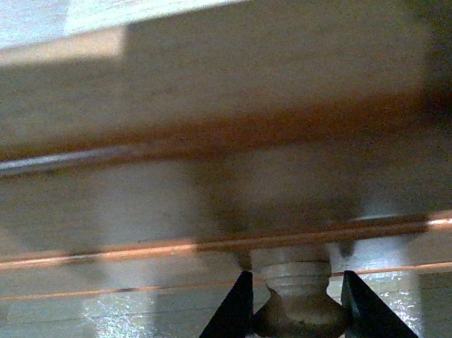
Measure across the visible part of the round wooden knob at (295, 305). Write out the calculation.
Actual size ~ 1.8 cm
Opposite edges: (264, 305), (339, 305)
Size in pixels = 339 - 264 = 75 px
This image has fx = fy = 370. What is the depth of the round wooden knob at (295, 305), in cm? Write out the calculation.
Distance from the camera = focal length * actual size / size in pixels = 370 * 1.8 / 75 = 8.9 cm
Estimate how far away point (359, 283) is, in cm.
8.5
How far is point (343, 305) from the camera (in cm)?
8.8
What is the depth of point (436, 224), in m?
0.074
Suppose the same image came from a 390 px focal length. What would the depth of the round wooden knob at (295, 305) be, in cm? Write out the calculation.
Distance from the camera = focal length * actual size / size in pixels = 390 * 1.8 / 75 = 9.4 cm
